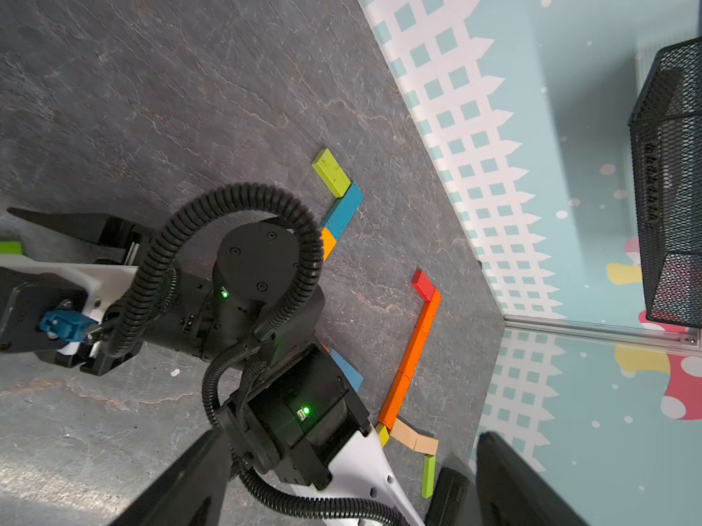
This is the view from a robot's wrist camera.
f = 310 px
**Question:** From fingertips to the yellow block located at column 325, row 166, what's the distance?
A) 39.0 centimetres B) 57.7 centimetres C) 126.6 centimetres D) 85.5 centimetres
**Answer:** A

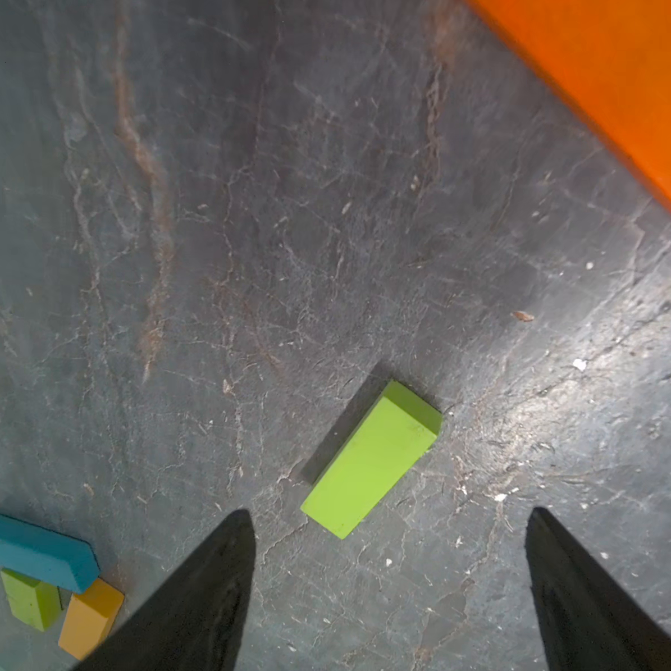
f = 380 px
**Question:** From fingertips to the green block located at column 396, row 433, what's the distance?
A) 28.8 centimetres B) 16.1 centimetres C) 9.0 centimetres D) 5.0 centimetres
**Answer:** D

